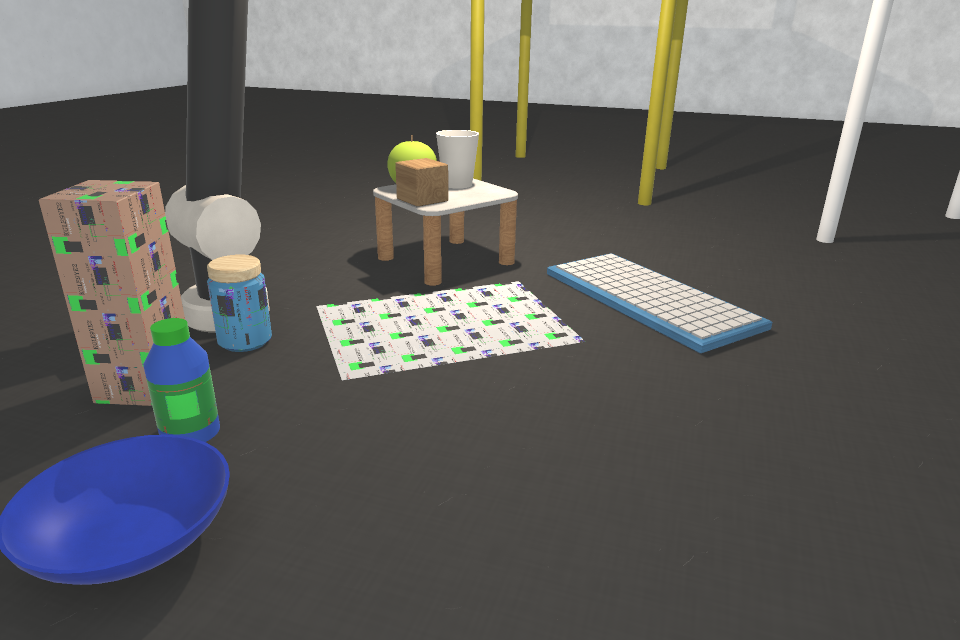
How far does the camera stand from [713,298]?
0.903 m

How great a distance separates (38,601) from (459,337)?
1.606ft

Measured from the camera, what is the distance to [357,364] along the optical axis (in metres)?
0.752

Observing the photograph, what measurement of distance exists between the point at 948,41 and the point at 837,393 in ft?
7.780

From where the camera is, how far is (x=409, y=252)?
43.40 inches

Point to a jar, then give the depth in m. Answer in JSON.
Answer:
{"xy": [239, 302], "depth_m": 0.744}

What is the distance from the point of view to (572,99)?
9.446 ft

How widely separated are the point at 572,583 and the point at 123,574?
30.1 cm

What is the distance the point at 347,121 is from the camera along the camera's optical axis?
7.793 ft

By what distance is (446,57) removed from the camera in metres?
2.984

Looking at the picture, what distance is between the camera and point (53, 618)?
435 mm

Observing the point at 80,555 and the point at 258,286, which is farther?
the point at 258,286

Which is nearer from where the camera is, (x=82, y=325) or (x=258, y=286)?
(x=82, y=325)

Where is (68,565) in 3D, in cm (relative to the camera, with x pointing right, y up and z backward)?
(-29.0, -17.3, -46.8)

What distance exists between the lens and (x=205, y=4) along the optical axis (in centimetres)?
71.1

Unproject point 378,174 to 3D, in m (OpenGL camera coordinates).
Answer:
(-0.248, 0.355, -1.620)

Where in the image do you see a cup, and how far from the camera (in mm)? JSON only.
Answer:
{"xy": [458, 155], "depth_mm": 1013}

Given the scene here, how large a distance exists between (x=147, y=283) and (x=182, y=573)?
288mm

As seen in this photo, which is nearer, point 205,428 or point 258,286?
point 205,428
